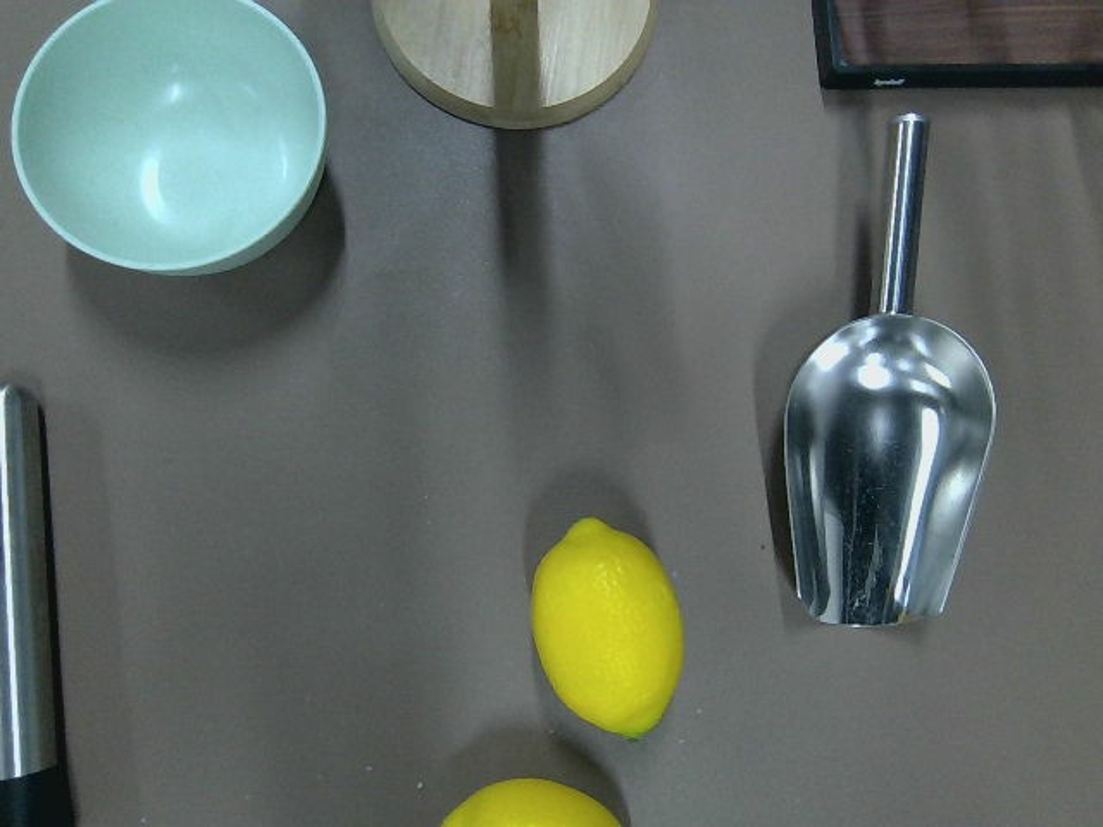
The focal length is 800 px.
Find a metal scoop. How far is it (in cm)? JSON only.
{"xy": [890, 412], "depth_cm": 37.0}
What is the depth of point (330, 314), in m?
0.395
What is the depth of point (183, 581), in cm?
37.3
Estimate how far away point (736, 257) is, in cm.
41.1
